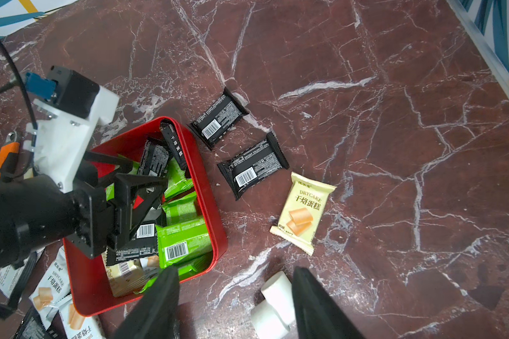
Which of the single white pipe elbow at (271, 315) or the cookies at (183, 246) survives longer if the picture is cropped upward from its bottom? Return JSON. -> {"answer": "the cookies"}
If you push the single white pipe elbow at (271, 315) sideways from its left side, as seen from the camera, does it move toward the gripper or away from the gripper? Return JSON. -> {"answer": "away from the gripper"}
A tight bounding box around the cookies at (183, 246) must grow to also include the single white pipe elbow at (271, 315). Which side edge has to be pushed outward, the right or left one? Return JSON. -> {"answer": "right"}
Hand placement for shoving the cookies at (183, 246) away from the gripper: right or left side of it, from the camera's view? Return JSON. -> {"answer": "right"}
